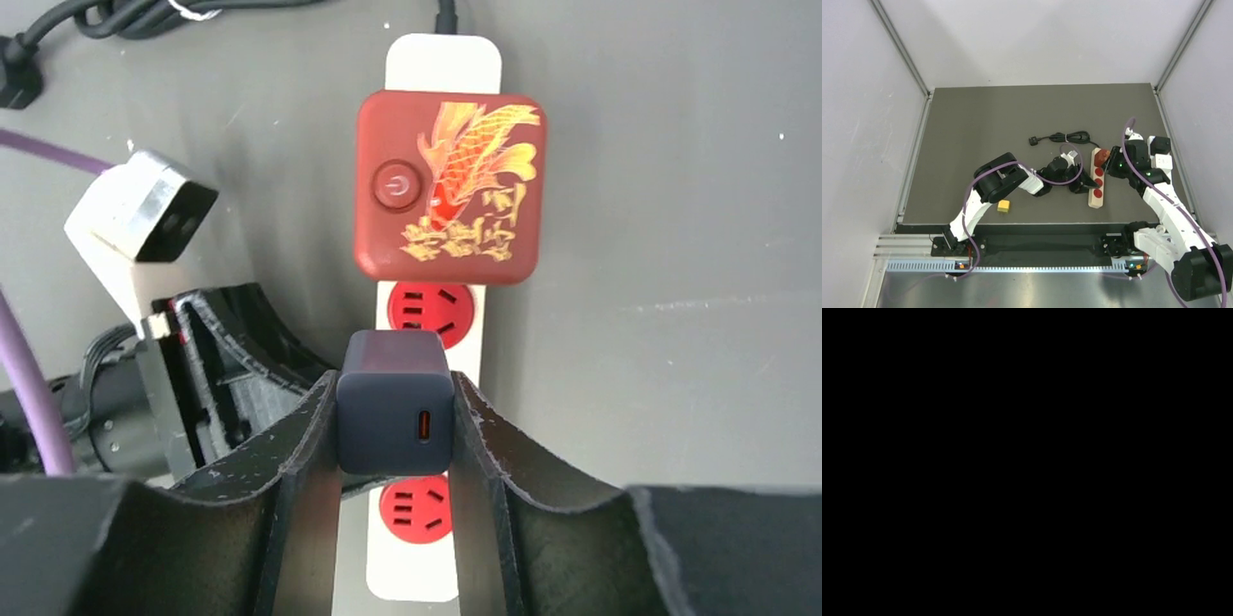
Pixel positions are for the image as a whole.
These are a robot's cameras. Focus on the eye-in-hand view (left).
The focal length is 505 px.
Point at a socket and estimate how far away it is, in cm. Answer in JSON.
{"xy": [439, 58], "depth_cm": 19.8}
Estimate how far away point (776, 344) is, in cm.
20.7
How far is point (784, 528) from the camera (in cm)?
3.5
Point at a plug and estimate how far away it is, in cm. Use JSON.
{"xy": [394, 410], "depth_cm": 10.9}
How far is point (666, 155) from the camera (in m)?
0.211
